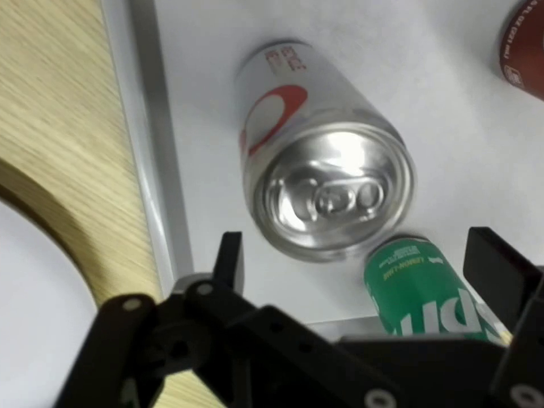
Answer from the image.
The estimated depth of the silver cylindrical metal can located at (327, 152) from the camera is 13 centimeters.
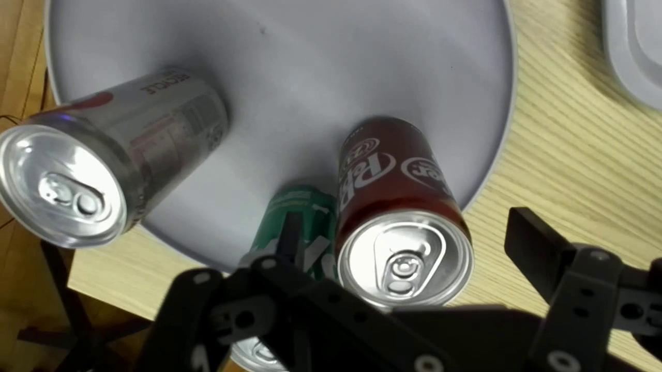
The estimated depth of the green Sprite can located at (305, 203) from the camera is 23 centimeters.
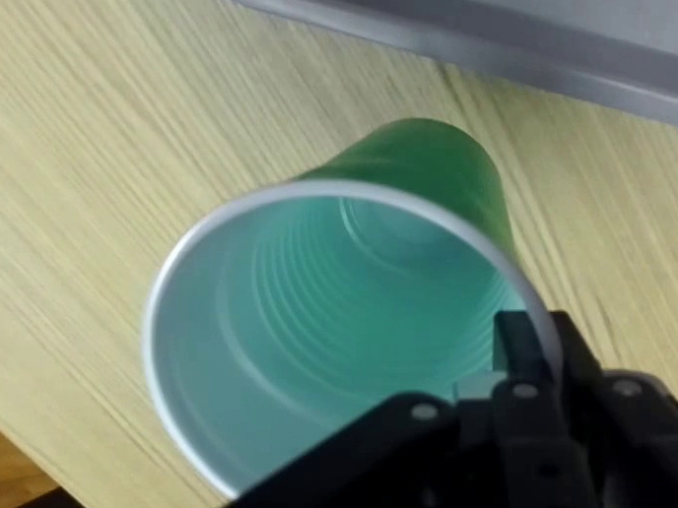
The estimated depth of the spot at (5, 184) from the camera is 38 centimeters.
